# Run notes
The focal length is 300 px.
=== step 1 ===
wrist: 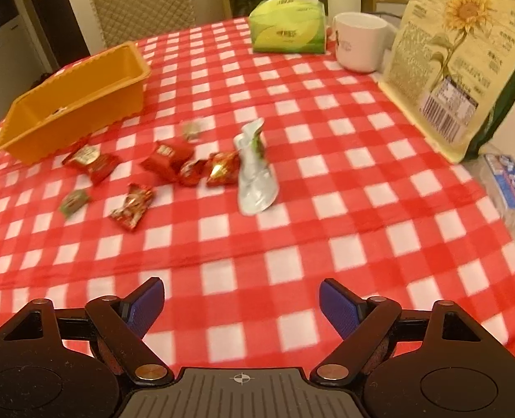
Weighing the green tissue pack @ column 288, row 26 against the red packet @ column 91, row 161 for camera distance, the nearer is the red packet.
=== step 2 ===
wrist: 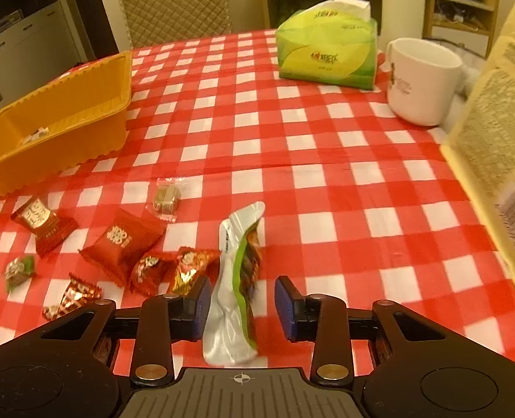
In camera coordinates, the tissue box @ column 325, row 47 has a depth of thirty-four centimetres.
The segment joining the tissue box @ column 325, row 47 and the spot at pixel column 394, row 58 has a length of ten centimetres.
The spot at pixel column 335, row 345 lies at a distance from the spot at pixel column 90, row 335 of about six centimetres.
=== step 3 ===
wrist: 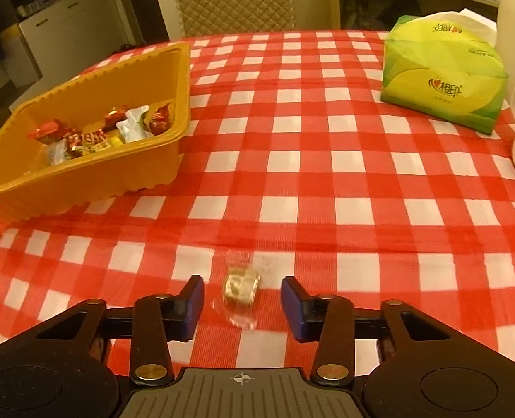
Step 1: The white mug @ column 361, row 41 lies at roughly thirty-nine centimetres from the camera.
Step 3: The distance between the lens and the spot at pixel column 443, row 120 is twenty-eight centimetres.
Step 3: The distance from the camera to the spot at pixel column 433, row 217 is twenty centimetres.
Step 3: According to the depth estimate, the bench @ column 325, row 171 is twenty-five centimetres from the camera.
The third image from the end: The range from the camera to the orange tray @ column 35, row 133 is thirty-five centimetres.
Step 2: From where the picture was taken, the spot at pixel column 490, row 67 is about twenty centimetres away.
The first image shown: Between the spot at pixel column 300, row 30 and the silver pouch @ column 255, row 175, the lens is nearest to the silver pouch @ column 255, row 175.
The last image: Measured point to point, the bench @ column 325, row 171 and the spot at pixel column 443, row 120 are sixteen centimetres apart.
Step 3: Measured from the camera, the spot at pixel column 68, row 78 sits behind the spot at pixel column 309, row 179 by one hundred seventy-five centimetres.
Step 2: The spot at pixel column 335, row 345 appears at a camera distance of seven centimetres.
